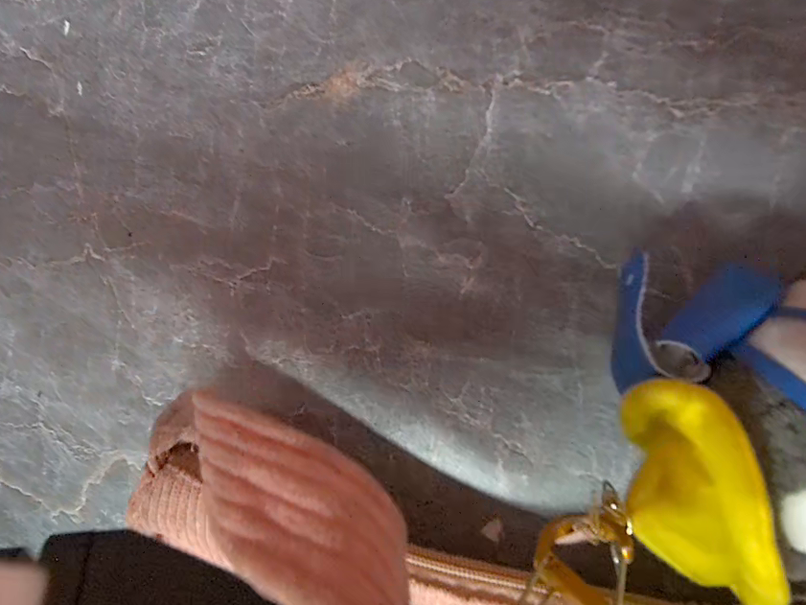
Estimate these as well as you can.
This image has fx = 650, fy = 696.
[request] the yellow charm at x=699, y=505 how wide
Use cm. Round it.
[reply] ~3 cm
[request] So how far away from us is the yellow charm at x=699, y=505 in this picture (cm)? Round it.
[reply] ~15 cm
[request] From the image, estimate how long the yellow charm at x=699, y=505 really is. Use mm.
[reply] ~48 mm
